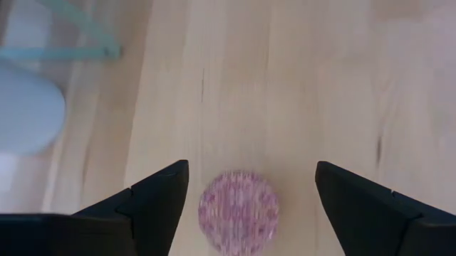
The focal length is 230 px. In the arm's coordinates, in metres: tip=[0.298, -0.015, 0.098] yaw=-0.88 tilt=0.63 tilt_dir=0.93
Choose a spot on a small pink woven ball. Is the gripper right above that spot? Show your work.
Small pink woven ball: at (239, 189)
Spot straight below the gripper: (260, 180)
Gap right in the picture: about -0.017 m
Gap up in the picture: about -0.008 m
Picture right, in the arm's axes = (cos(yaw), sin(yaw)) = (cos(-0.88), sin(-0.88)) = (0.637, -0.771)
Picture up, in the arm's axes = (-sin(yaw), cos(yaw)) = (0.771, 0.637)
Move = gap right * picture right + gap up * picture up = -0.017 * (0.637, -0.771) + (-0.008) * (0.771, 0.637) = (-0.017, 0.008) m
Target = tip + move = (0.298, -0.015) + (-0.017, 0.008) = (0.281, -0.007) m
Length of the move = sqrt((-0.017)^2 + 0.008^2) = 0.019 m
Lined up (within 0.02 m)? 0.019 < 0.02, so yes
